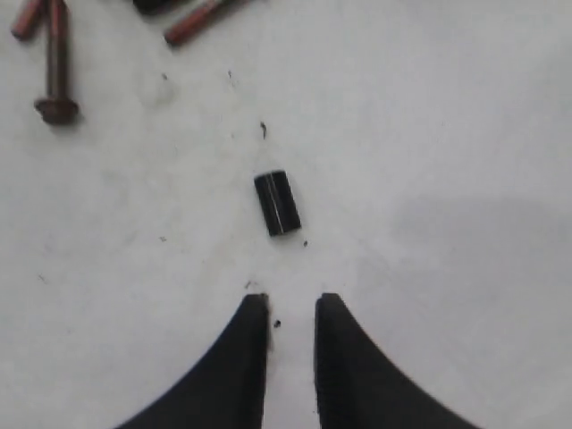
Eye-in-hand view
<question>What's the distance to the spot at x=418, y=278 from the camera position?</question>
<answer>Approximately 233 millimeters</answer>
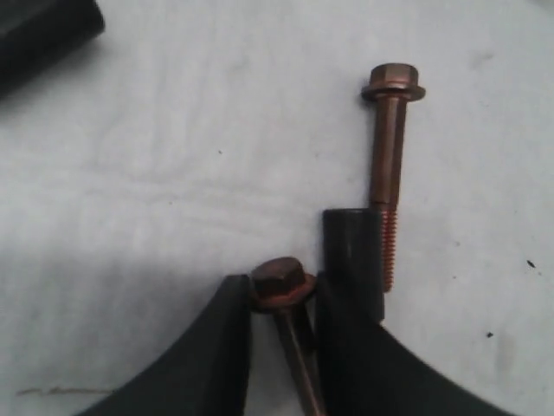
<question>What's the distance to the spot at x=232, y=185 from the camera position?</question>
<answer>Approximately 123 millimeters</answer>
